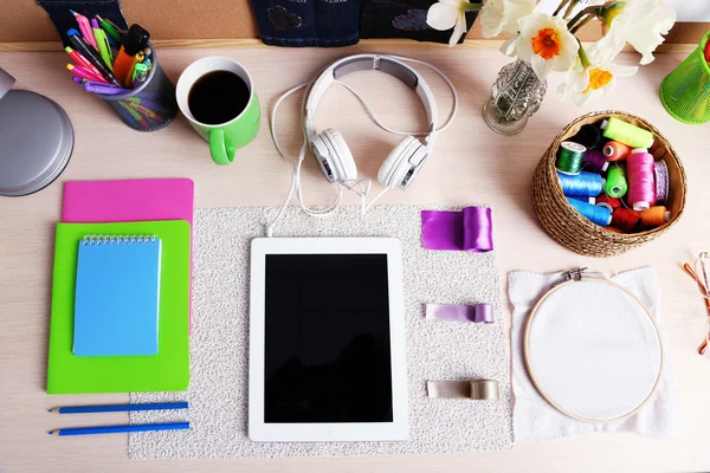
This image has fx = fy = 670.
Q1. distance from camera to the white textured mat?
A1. 80.9 centimetres

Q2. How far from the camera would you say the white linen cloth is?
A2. 79.5 centimetres

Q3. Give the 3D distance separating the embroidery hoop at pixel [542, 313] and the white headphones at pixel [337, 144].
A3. 32.2 centimetres

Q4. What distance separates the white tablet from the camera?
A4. 79.3 centimetres

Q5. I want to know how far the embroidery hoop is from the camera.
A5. 81.8 centimetres

